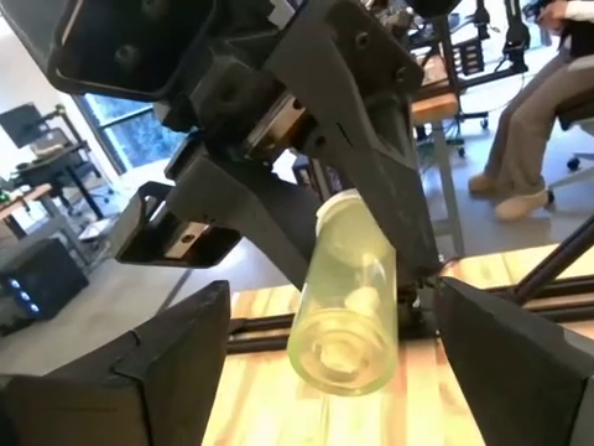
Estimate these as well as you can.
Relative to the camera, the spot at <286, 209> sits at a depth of 151 mm.
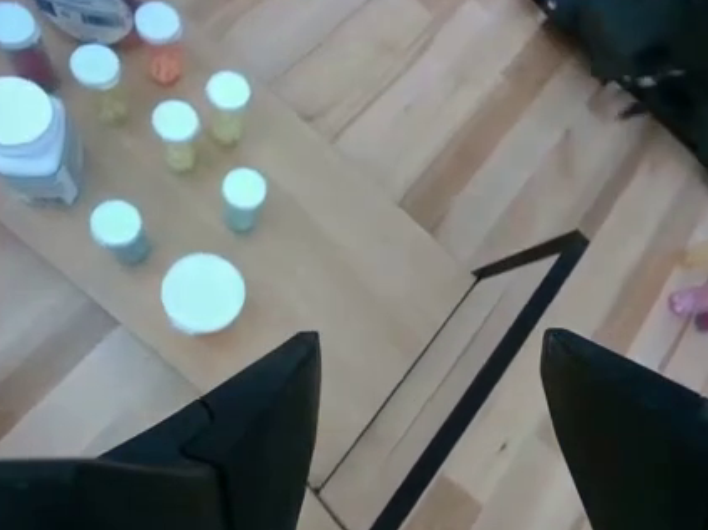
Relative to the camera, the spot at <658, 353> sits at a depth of 510 mm.
